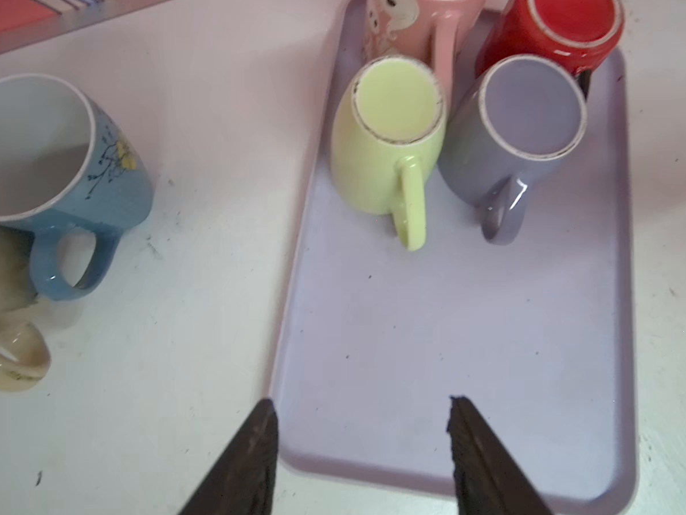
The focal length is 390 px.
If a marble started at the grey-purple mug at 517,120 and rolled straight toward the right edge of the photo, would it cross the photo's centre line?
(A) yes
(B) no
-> (B)
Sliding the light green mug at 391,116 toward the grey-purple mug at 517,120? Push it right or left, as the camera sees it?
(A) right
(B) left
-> (A)
